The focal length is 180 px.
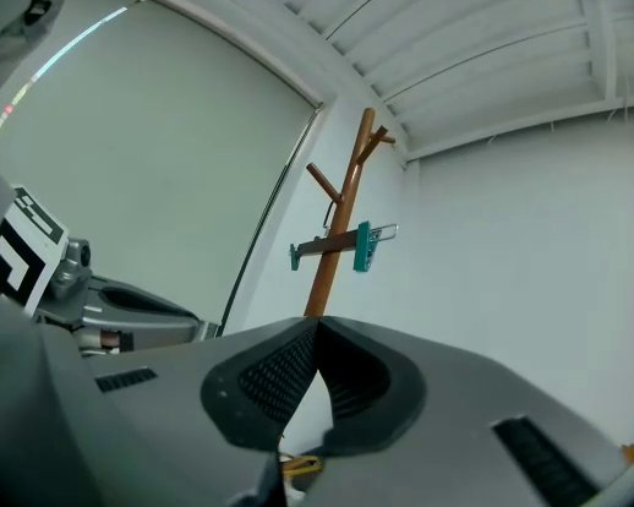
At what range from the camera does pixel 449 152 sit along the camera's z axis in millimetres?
1348

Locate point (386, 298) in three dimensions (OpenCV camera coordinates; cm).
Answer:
(53.0, 35.2, 138.6)

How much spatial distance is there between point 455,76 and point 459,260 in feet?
4.522

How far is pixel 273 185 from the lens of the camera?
1.045m

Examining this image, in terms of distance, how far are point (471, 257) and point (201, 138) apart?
1789mm

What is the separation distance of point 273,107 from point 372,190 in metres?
0.917

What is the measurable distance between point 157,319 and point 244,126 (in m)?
1.156

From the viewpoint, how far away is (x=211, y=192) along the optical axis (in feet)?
2.736

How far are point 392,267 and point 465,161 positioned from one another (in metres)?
1.130

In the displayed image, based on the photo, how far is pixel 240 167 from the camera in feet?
2.998

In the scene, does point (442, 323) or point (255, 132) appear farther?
point (442, 323)

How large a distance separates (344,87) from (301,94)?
342 millimetres

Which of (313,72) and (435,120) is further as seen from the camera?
(435,120)

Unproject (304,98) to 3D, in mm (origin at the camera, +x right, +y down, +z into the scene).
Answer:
(-100, -1177, 1128)

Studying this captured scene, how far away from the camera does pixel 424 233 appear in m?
1.365

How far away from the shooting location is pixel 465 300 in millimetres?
999

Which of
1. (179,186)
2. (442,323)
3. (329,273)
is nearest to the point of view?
(329,273)

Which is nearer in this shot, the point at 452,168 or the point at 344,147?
the point at 344,147

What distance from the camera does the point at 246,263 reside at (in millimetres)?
968

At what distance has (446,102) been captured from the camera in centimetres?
104.0

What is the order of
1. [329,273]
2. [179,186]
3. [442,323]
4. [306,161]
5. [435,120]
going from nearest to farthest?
[329,273] < [179,186] < [306,161] < [442,323] < [435,120]

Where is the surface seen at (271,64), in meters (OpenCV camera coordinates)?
(-0.334, -1.330, 0.900)

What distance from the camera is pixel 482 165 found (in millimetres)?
1083
